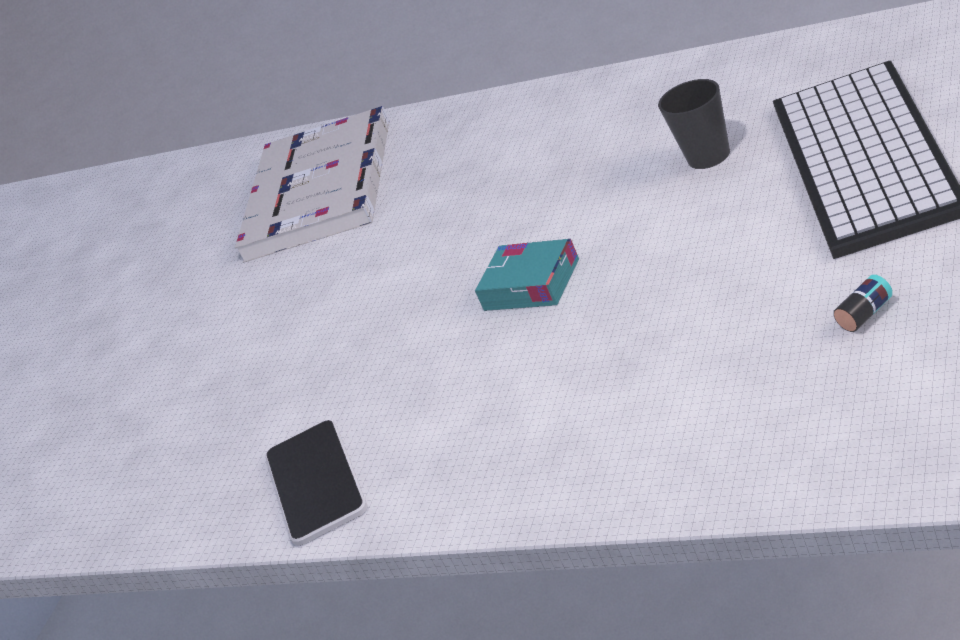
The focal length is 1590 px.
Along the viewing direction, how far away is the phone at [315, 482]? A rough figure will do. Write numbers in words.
one hundred forty-eight centimetres
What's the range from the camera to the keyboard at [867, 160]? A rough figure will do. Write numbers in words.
one hundred fifty-four centimetres
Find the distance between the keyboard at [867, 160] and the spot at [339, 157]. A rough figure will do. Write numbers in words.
sixty-nine centimetres
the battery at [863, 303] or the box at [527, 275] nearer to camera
the battery
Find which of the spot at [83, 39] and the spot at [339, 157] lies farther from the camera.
the spot at [83, 39]
